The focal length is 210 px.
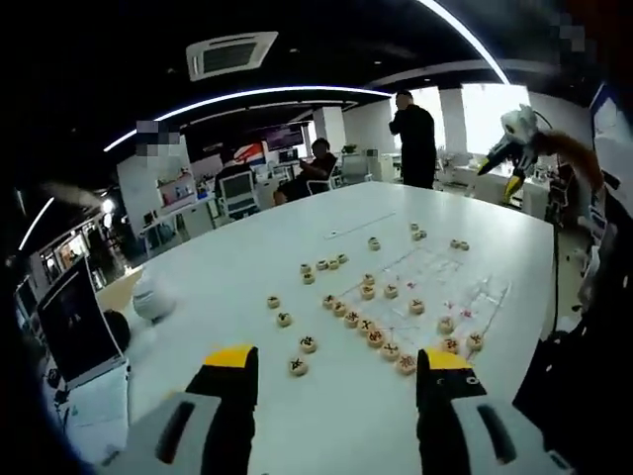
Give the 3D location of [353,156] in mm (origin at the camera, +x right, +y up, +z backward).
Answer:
(342, 1556, -2994)

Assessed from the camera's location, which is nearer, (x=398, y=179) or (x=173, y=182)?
(x=173, y=182)

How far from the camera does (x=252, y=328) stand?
1.106 feet

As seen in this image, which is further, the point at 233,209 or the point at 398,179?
the point at 398,179

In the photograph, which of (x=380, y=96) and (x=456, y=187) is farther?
(x=380, y=96)

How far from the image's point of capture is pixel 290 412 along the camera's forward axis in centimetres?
19.8

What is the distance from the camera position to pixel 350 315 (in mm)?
322

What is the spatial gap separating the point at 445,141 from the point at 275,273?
5120mm

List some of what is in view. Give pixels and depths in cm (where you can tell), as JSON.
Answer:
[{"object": "open laptop", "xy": [73, 322]}, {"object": "white table", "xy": [297, 247], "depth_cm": 59.3}]

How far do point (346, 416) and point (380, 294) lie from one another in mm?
225

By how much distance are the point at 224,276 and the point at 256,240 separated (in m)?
0.218

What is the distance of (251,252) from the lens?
2.020 feet

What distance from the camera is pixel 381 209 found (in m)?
0.784

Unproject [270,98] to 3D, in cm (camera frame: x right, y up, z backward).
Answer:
(-145.5, 374.4, -374.2)

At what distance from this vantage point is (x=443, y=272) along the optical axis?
38.9 cm

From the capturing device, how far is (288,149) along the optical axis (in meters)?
2.997

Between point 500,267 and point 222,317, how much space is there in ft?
2.016

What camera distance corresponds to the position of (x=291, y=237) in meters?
0.669
